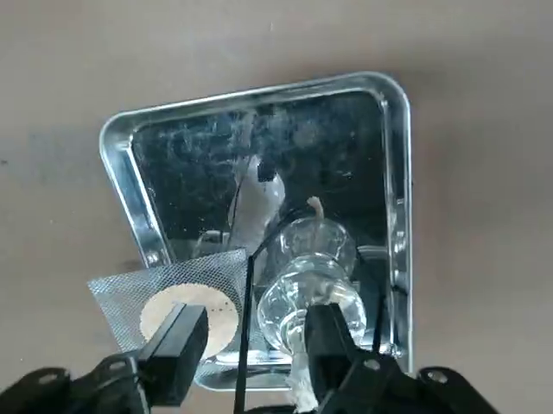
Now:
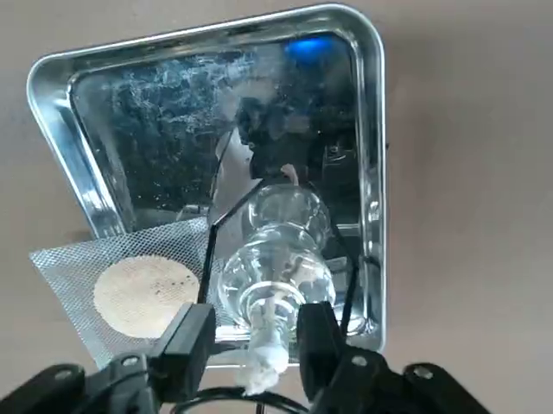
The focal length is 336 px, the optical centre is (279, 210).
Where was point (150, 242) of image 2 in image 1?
[194, 271]
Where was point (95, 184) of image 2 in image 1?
[147, 219]
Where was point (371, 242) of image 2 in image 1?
[397, 271]
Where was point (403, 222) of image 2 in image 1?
[427, 252]
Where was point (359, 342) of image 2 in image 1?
hidden
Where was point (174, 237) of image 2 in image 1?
[216, 267]
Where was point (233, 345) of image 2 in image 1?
[263, 368]
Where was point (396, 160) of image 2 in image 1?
[419, 198]
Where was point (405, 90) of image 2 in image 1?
[427, 137]
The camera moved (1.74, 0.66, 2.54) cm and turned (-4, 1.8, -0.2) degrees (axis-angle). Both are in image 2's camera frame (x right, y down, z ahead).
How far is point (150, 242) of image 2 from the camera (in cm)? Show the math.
In image 1: (194, 271)
Lens distortion: small
With the camera's turn undone = (194, 271) rotated by (4, -1.8, 0.2) degrees = (183, 247)
Disparity in x = 183 - 150 = 33 px
Pixels from centre = 183 - 279 = -96 px
Depth = (focal length × move right - pixels from centre × move ahead) / disparity = (336 × 1.74 - (-96) × 2.54) / 33 = (584.64 - (-243.84)) / 33 = 828.48 / 33 = 25.1 cm
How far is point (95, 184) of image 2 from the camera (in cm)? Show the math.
In image 1: (147, 219)
Lens distortion: small
With the camera's turn undone = (147, 219) rotated by (4, -1.8, 0.2) degrees = (135, 195)
Disparity in x = 135 - 95 = 40 px
Pixels from centre = 135 - 279 = -144 px
Depth = (focal length × move right - pixels from centre × move ahead) / disparity = (336 × 1.74 - (-144) × 2.54) / 40 = (584.64 - (-365.76)) / 40 = 950.4 / 40 = 23.8 cm
